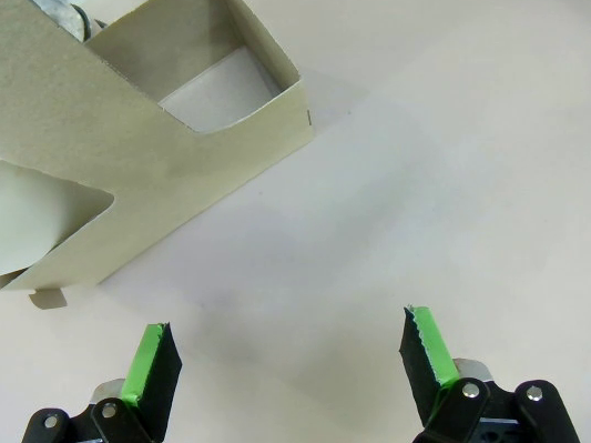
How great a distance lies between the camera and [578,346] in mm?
219

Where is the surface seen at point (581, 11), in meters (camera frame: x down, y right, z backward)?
(-0.173, 0.240, -0.240)

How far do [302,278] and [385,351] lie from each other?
68 mm

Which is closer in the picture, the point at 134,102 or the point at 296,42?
the point at 134,102

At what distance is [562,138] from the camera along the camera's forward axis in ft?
0.767

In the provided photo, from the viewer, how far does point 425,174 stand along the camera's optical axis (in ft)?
0.791

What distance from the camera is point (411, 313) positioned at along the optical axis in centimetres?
13.4

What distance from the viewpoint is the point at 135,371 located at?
112mm

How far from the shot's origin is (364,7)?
0.256 metres

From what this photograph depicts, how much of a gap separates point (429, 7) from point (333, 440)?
0.994 ft

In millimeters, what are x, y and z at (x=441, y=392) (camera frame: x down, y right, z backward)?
(47, 41, -100)

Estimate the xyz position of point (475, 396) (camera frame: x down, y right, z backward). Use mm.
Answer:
(44, 46, -88)

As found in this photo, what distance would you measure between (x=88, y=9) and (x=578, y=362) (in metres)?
0.470

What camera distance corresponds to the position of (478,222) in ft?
0.770

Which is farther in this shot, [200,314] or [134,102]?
[200,314]

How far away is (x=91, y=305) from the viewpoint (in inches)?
9.99

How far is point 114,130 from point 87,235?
0.077 meters

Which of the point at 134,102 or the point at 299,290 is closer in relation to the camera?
the point at 134,102

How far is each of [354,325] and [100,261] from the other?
158 millimetres

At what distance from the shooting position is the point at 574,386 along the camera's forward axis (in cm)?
21.6

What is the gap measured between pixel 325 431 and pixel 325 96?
215mm
